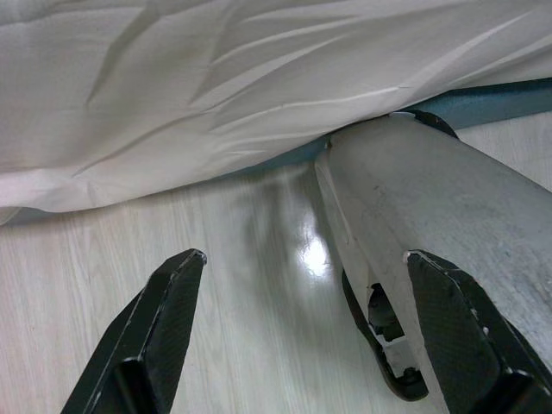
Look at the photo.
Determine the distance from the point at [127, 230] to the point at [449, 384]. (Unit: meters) 0.526 m
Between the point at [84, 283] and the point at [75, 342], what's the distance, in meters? 0.091 m
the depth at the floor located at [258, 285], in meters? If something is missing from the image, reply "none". 0.529 m
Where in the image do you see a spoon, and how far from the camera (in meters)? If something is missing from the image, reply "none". none
